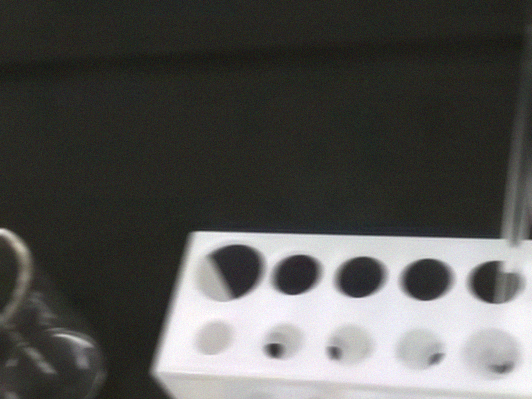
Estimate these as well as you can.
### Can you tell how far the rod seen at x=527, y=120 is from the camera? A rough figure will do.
about 11 inches

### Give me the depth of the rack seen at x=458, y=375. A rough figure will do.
about 13 inches

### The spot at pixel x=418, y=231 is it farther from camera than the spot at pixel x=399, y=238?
yes

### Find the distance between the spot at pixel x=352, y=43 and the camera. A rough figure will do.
about 23 inches

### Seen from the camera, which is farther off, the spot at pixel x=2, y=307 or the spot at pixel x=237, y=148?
the spot at pixel x=237, y=148

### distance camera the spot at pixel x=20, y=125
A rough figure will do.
about 24 inches

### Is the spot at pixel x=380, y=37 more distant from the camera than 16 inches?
yes

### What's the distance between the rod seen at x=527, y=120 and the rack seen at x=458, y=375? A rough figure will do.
about 4 inches

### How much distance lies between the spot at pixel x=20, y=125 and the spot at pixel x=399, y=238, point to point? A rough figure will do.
about 13 inches

